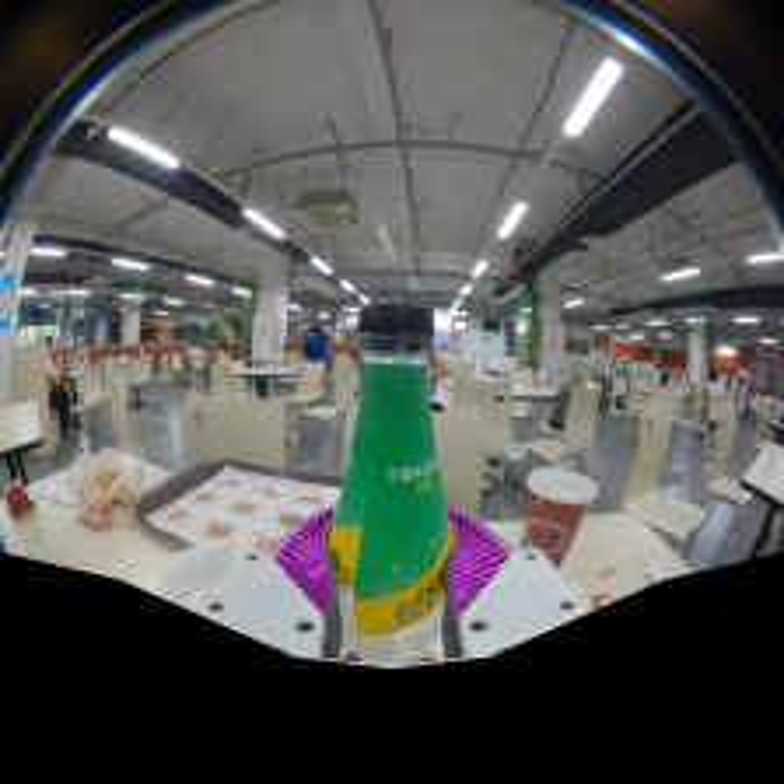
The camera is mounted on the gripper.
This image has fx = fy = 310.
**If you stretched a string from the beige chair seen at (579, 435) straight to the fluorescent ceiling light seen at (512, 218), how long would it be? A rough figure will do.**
The distance is about 2988 millimeters.

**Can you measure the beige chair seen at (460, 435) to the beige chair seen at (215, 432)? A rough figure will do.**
Close to 654 millimeters.

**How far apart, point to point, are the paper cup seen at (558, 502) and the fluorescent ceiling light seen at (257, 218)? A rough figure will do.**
My estimate is 4439 millimeters.

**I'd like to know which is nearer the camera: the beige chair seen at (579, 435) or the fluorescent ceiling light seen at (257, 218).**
The beige chair is the nearer one.

